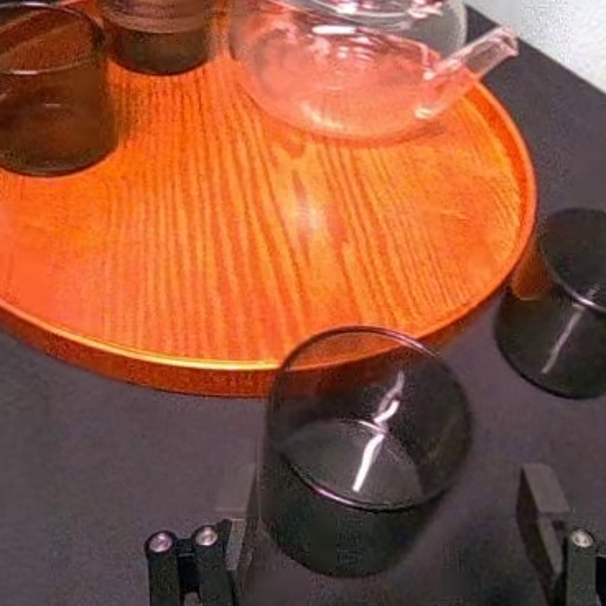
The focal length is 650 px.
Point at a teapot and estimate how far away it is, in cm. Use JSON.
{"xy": [346, 32], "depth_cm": 34.1}
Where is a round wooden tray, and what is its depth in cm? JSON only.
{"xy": [233, 234], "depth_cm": 31.9}
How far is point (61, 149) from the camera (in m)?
0.32
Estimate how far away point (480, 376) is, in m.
0.29
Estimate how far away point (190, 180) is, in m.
0.34
